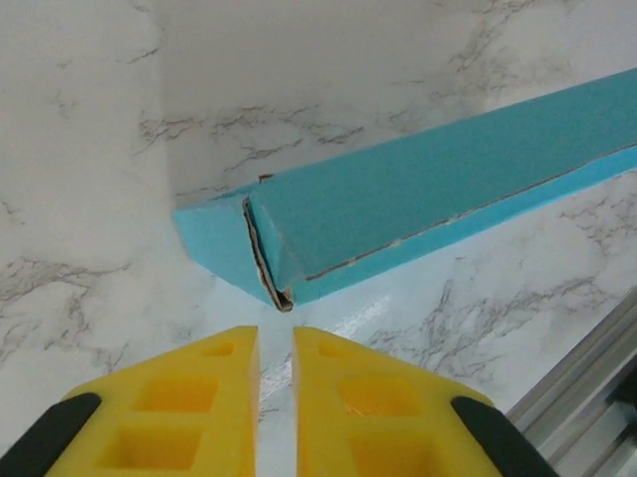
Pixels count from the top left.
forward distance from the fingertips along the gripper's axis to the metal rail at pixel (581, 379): 5.9 inches
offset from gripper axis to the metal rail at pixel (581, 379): right: 8.5 inches; down: 7.3 inches
